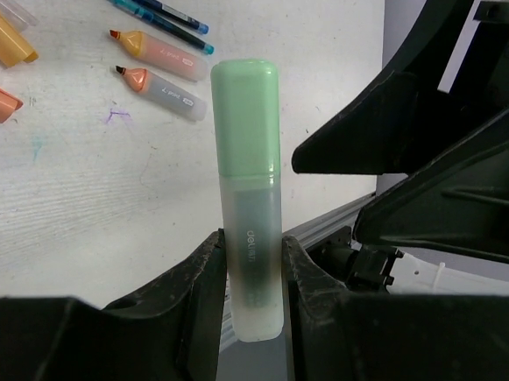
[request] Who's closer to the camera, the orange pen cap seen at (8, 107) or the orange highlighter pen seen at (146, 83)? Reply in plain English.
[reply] The closer one is the orange pen cap.
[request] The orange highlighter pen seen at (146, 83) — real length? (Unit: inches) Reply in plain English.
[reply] 4.1 inches, roughly.
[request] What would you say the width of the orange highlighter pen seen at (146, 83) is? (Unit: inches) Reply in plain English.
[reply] Best guess: 0.9 inches.
